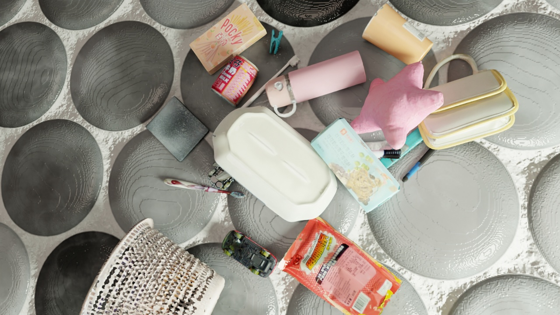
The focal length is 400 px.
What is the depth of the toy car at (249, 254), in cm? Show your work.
Endpoints: (224, 237), (273, 270)
True size ≈ 11.6 cm
Apparent size = sqrt((273 - 224)^2 + (270 - 237)^2) = 59 px
Distance = focal length * true size / apparent size = 400 * 11.6 / 59 = 78.6 cm
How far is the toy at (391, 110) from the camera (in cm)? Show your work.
Endpoints: (422, 63), (356, 132)
True size ≈ 17.5 cm
Apparent size = sqrt((422 - 356)^2 + (132 - 63)^2) = 95 px
Distance = focal length * true size / apparent size = 400 * 17.5 / 95 = 73.7 cm
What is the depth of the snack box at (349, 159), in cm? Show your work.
Endpoints: (325, 127), (386, 201)
True size ≈ 18.1 cm
Apparent size = sqrt((386 - 325)^2 + (201 - 127)^2) = 96 px
Distance = focal length * true size / apparent size = 400 * 18.1 / 96 = 75.4 cm
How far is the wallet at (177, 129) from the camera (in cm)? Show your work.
Endpoints: (159, 111), (195, 146)
True size ≈ 11.1 cm
Apparent size = sqrt((195 - 159)^2 + (146 - 111)^2) = 50 px
Distance = focal length * true size / apparent size = 400 * 11.1 / 50 = 88.8 cm
